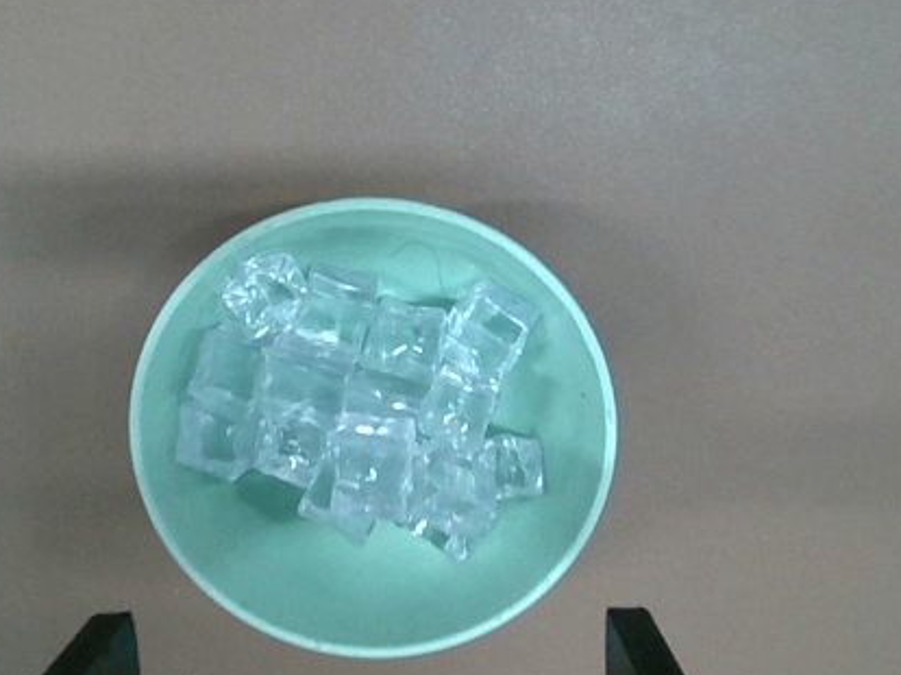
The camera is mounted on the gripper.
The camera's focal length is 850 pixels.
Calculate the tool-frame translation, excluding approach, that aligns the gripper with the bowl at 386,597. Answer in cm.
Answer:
0.1 to the left, 3.9 down
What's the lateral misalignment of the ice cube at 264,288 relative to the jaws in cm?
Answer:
3.6 to the left
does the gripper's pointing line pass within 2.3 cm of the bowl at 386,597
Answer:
Nope
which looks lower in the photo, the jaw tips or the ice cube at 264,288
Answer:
The jaw tips
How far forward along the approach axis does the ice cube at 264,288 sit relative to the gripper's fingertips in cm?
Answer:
8.9
